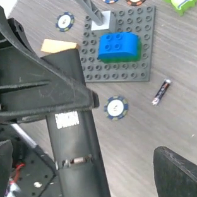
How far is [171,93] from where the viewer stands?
41.8 centimetres

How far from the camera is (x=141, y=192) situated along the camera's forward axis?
399 millimetres

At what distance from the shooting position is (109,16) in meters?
0.453

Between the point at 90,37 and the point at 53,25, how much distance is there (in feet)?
0.328

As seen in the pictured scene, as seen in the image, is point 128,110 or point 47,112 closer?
point 47,112

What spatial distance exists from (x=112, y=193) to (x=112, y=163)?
0.150 ft

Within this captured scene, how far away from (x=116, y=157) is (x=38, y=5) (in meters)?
0.359

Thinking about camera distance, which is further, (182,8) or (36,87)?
(182,8)

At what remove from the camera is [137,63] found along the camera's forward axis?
0.443m

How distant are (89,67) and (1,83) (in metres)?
0.266

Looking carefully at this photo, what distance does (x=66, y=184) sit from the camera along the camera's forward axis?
8.31 inches

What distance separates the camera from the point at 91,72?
1.557 feet

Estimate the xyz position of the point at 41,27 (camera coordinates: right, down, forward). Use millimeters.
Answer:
(-117, -144, 563)

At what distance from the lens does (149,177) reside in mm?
400

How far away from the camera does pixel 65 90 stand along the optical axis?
214 mm

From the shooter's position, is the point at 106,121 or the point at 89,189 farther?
the point at 106,121

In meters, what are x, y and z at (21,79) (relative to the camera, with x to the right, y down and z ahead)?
(-0.063, -0.015, 0.222)

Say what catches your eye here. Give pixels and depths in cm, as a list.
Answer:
- remote (83, 182): 20.9 cm
- blue brick (119, 45): 41.6 cm
- grey studded baseplate (130, 69): 44.6 cm
